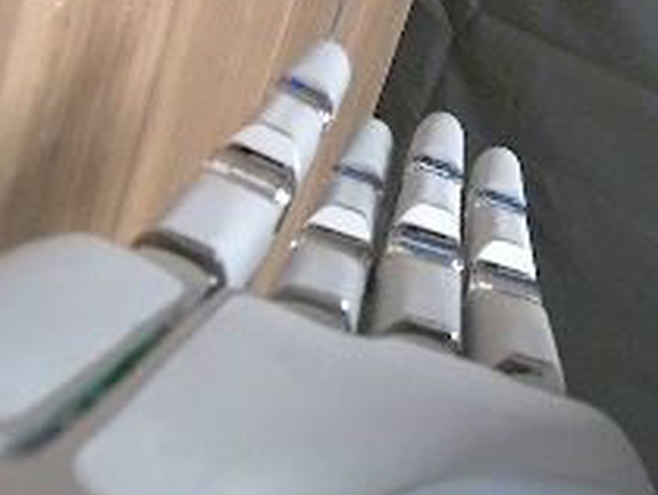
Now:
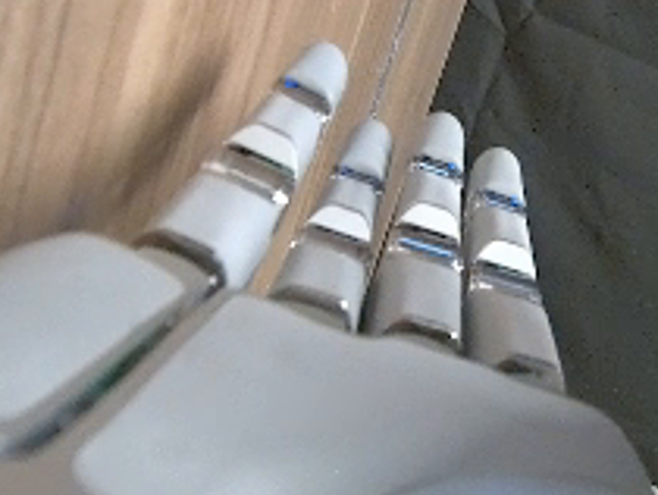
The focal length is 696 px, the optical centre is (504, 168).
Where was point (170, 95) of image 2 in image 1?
[56, 106]
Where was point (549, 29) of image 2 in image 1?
[496, 30]
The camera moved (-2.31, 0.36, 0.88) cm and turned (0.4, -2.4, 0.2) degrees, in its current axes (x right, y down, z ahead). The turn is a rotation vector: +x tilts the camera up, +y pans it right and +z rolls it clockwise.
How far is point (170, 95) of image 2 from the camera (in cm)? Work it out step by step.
Same point in image 1: (56, 106)
Lens distortion: small
Corrected for the turn = (56, 106) rotated by (-0.4, 2.4, -0.2) degrees = (96, 114)
Shift in x = 96 - 170 = -74 px
Pixels from centre = 96 - 504 = -408 px
Depth = (focal length * move right - pixels from centre * move ahead) / shift = (696 * (-2.31) - (-408) * 0.88) / (-74) = (-1607.76 - (-359.04)) / (-74) = -1248.72 / (-74) = 16.9 cm
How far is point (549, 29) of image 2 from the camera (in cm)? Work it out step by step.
Same point in image 1: (496, 30)
Lens distortion: small, but non-square pixels can throw off triangulation
Depth ~ 66.0 cm
